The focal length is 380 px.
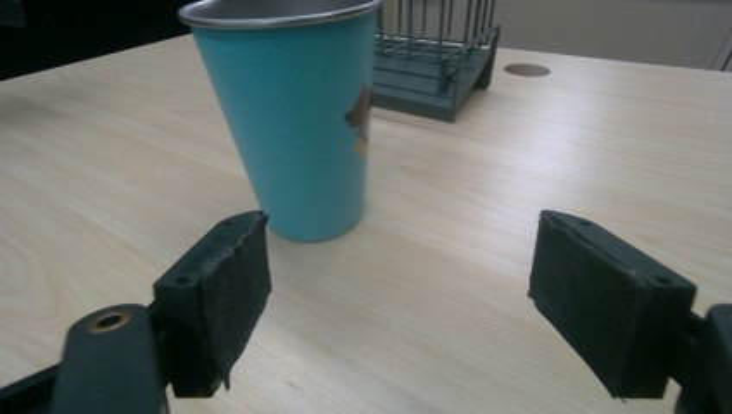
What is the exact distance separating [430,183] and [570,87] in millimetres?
237

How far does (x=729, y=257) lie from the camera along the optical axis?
18.5 centimetres

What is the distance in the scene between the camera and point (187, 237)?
212mm

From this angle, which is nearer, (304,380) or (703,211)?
(304,380)

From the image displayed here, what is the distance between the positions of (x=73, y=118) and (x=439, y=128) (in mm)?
347

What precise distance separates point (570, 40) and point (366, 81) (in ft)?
5.178

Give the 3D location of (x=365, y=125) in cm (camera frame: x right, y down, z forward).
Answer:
(0.0, -3.9, 18.0)

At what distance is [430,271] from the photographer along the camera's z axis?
0.606 ft

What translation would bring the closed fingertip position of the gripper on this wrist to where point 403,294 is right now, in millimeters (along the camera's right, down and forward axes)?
(9, 34, 62)

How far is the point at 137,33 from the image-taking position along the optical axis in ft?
3.307

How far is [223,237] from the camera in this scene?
8.0 cm

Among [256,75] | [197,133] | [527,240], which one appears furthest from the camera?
[197,133]

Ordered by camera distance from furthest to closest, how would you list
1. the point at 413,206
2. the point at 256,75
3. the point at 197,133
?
the point at 197,133 > the point at 413,206 > the point at 256,75

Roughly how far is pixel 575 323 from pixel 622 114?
318 millimetres

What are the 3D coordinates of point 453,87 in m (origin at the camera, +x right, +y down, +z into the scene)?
(0.077, -0.104, 0.327)

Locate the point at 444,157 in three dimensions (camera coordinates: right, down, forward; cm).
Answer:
(5.8, -3.6, 27.4)

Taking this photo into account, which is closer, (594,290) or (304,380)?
(594,290)

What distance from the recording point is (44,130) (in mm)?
336

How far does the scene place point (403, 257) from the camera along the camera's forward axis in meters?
0.193

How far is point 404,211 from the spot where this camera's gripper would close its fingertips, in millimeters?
113

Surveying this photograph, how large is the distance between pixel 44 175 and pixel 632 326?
354 millimetres

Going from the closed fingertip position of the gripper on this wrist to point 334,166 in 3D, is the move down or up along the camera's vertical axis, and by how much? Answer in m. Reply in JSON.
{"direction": "up", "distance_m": 0.025}

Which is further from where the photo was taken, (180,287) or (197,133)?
(197,133)

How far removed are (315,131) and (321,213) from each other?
4.7 cm

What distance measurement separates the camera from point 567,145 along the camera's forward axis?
0.922 feet

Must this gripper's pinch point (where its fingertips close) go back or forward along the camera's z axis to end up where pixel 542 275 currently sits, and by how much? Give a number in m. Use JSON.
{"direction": "back", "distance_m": 0.020}

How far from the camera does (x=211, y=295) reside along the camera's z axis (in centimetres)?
6.6
